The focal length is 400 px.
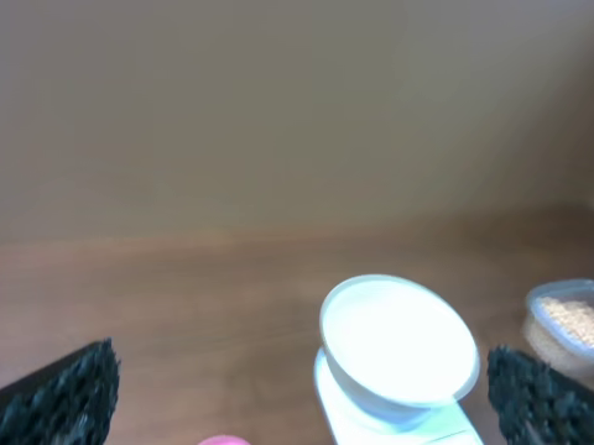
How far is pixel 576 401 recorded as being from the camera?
2.64 inches

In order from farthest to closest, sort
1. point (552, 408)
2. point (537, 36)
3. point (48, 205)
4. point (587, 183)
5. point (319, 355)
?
point (587, 183)
point (537, 36)
point (48, 205)
point (319, 355)
point (552, 408)

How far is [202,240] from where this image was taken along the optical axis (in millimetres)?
667

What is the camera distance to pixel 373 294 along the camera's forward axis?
1.613 feet

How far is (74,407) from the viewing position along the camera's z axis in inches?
3.19

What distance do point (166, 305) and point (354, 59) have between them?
1.442 ft

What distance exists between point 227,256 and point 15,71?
35.7 cm

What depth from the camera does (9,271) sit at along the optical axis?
0.56 metres

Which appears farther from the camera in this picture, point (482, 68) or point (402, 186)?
point (402, 186)

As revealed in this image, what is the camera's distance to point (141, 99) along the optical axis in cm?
53.3

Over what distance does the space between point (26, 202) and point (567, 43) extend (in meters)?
0.91

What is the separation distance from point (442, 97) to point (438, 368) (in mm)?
447

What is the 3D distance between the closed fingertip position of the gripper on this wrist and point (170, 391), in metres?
0.41

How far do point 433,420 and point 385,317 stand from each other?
0.415 feet

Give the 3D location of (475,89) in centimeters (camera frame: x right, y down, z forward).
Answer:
(31.0, -23.1, 68.1)

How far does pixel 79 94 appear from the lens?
50.8 cm

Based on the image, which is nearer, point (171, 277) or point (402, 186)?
point (171, 277)

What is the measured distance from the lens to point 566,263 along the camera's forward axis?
74.2cm

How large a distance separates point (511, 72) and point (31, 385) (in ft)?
2.62

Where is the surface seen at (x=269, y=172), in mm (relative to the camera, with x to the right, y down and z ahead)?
(-45, -82, 659)

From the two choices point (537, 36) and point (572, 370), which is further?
point (537, 36)

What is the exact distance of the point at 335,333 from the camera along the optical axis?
45.8 cm

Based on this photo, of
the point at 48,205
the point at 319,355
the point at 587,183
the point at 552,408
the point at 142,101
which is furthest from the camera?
the point at 587,183

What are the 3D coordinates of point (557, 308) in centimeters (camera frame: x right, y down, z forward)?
(36.8, 12.2, 54.8)

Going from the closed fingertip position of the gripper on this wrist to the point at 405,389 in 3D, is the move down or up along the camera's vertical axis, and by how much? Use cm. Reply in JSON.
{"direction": "down", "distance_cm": 14.8}

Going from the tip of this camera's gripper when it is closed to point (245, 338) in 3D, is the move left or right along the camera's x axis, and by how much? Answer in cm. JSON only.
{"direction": "left", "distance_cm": 6.9}

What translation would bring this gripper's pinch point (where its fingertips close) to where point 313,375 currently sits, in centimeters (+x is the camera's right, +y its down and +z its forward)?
(1.8, 15.2, 39.1)
